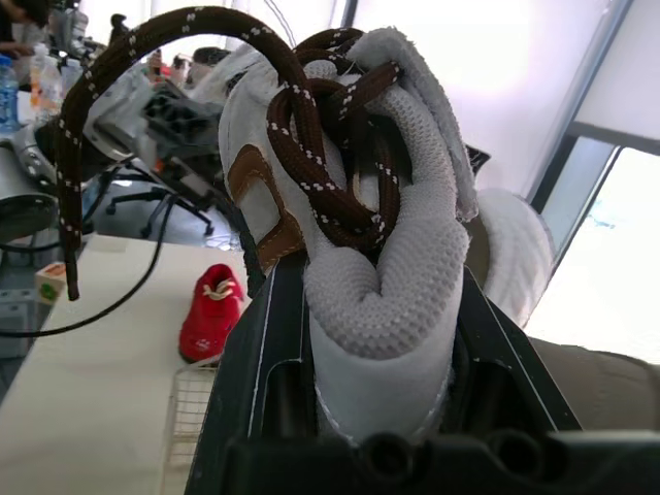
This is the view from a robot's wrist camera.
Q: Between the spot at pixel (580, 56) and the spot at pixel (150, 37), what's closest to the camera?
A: The spot at pixel (150, 37) is in front.
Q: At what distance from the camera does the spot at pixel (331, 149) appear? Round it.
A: Roughly 3 inches from the viewpoint.
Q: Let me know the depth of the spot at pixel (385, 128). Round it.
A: It's about 3 inches away.
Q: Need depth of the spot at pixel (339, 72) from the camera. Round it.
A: 3 inches, roughly.
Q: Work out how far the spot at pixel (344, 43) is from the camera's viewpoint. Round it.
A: I'd say 3 inches.
